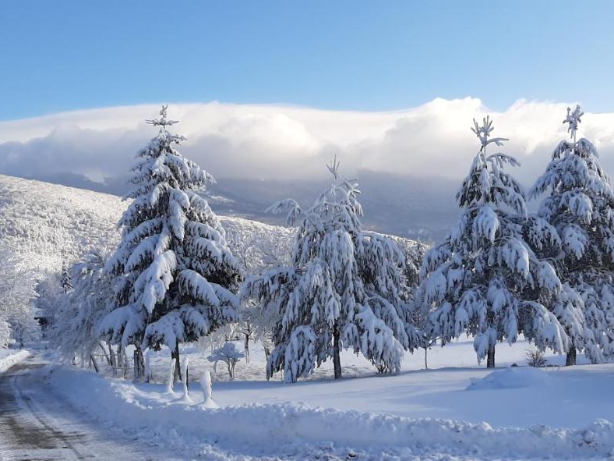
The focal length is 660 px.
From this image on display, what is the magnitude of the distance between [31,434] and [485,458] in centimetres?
1081

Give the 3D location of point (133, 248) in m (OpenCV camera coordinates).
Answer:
(-7.14, 0.74, 27.69)

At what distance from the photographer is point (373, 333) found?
965 inches

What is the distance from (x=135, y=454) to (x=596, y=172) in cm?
2316

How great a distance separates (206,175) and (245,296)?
5653 millimetres

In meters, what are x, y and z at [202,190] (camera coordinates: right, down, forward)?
(-4.52, -1.72, 28.89)

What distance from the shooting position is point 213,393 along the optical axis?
22058 mm

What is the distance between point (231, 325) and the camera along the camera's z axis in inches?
1161

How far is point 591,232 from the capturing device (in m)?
28.3

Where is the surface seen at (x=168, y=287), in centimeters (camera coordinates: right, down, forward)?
(-564, 232, 2735)

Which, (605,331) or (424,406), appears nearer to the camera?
(424,406)

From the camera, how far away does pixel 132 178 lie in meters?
27.9

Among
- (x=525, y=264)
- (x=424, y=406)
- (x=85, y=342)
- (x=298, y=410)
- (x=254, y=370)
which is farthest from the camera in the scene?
(x=254, y=370)

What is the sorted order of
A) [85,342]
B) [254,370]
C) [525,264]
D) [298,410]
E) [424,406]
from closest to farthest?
[298,410] < [424,406] < [525,264] < [85,342] < [254,370]

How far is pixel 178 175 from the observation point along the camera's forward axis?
28.4m

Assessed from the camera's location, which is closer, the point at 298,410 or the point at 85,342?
the point at 298,410

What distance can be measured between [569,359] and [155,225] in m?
18.3

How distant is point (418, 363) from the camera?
4865 cm

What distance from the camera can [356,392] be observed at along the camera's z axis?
19.4m

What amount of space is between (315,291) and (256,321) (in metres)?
3.75

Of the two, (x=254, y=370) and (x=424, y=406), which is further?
(x=254, y=370)

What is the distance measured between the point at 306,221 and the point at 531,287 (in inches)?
380

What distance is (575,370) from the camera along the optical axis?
69.5ft
